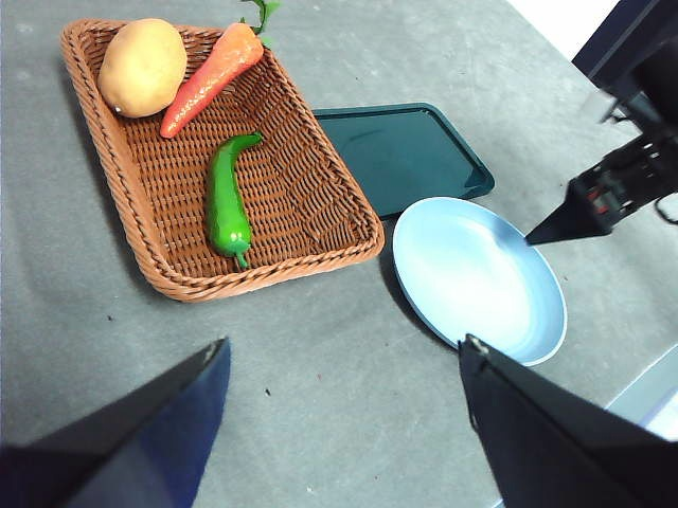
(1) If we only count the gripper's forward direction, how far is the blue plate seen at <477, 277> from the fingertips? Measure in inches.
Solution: About 14.0 inches.
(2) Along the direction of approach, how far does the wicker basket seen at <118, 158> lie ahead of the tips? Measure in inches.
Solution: About 9.2 inches.
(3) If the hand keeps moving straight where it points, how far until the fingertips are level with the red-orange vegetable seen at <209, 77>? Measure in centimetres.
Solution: About 36.4 centimetres.
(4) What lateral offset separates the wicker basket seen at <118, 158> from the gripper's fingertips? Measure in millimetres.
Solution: Left by 164 millimetres.
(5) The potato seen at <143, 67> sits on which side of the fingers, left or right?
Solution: Left.
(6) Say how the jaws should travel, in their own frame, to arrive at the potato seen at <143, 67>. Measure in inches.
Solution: Left by 6.6 inches, up by 3.0 inches, forward by 12.2 inches.
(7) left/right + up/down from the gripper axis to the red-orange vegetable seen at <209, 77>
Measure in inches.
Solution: Left by 5.0 inches, up by 2.7 inches.
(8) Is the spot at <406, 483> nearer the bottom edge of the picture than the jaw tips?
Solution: Yes.
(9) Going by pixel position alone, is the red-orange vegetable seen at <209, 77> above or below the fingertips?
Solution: Above.
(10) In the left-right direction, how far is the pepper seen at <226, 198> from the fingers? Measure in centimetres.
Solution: Left by 9.8 centimetres.
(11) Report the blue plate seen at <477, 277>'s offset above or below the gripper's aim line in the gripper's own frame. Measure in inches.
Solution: Down by 5.1 inches.
